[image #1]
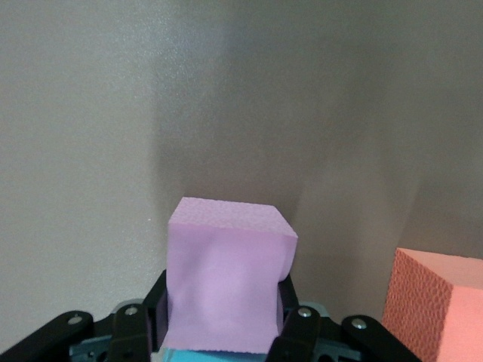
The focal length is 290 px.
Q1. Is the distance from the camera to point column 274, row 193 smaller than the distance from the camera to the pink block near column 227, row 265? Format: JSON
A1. {"answer": false}

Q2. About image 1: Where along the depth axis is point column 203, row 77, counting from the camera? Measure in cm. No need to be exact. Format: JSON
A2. {"answer_cm": 18}

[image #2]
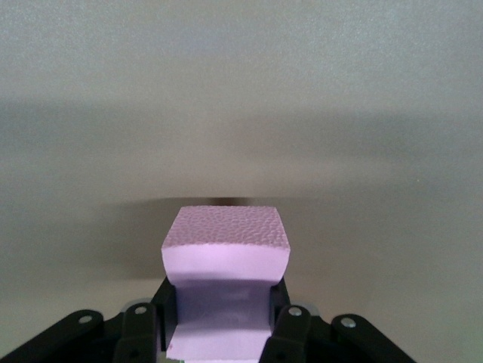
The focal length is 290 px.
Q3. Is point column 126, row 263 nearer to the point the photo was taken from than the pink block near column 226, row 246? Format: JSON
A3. {"answer": false}

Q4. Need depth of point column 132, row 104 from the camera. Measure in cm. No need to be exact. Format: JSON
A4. {"answer_cm": 19}

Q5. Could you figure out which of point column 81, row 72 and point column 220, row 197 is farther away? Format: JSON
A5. {"answer": "point column 220, row 197"}

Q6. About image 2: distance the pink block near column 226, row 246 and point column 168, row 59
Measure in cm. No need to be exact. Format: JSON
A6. {"answer_cm": 12}

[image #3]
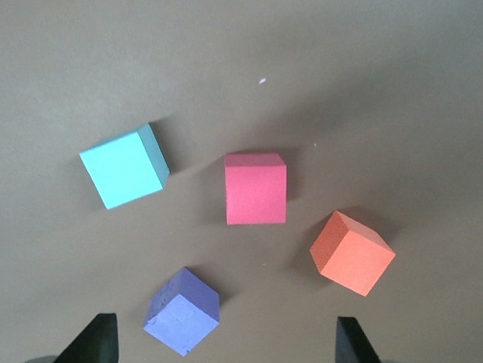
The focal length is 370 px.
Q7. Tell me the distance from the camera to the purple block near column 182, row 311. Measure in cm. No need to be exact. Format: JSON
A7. {"answer_cm": 40}

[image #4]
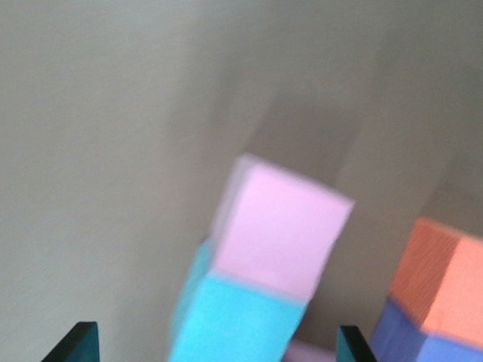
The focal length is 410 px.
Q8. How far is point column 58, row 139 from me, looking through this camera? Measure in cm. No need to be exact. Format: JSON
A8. {"answer_cm": 25}

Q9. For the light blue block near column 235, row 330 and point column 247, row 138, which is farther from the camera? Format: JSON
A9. {"answer": "point column 247, row 138"}

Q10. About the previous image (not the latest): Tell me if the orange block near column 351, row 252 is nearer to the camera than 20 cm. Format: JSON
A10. {"answer": false}

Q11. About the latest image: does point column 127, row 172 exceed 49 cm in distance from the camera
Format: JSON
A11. {"answer": false}

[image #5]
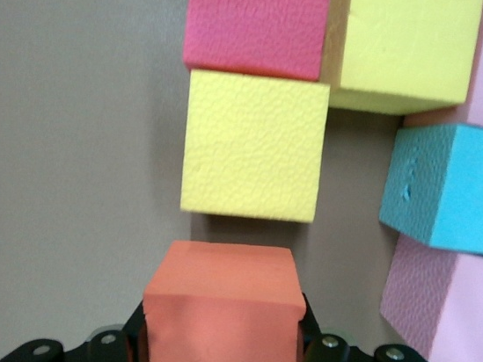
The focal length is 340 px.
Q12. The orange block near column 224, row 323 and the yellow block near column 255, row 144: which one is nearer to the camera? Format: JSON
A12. {"answer": "orange block"}

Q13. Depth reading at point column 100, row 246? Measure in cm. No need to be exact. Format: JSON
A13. {"answer_cm": 21}

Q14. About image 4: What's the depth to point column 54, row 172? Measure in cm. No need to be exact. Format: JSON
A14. {"answer_cm": 25}

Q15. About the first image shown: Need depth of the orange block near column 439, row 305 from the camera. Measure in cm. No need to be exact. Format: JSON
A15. {"answer_cm": 16}

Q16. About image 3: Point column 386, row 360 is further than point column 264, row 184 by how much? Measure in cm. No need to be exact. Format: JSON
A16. {"answer_cm": 15}

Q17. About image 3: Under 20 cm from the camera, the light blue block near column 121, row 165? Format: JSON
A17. {"answer": false}

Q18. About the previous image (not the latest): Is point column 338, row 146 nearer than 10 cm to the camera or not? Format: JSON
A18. {"answer": false}

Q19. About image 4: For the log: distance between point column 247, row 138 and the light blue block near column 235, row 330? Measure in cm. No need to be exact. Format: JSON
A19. {"answer_cm": 12}

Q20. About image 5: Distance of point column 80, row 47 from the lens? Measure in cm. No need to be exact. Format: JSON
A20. {"answer_cm": 20}

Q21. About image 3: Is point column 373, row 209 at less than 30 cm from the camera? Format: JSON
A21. {"answer": false}

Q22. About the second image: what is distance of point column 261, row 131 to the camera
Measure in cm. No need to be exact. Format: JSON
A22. {"answer_cm": 20}

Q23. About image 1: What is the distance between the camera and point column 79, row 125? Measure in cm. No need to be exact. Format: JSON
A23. {"answer_cm": 17}

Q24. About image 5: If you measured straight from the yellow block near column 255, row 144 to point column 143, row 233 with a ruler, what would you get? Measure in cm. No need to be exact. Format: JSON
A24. {"answer_cm": 11}

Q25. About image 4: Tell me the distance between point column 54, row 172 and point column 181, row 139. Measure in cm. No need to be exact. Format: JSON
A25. {"answer_cm": 8}

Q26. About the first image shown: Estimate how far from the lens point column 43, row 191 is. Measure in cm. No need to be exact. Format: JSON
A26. {"answer_cm": 18}

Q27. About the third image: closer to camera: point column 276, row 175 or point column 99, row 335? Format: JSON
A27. {"answer": "point column 99, row 335"}

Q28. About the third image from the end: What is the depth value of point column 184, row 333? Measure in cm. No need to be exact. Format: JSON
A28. {"answer_cm": 41}

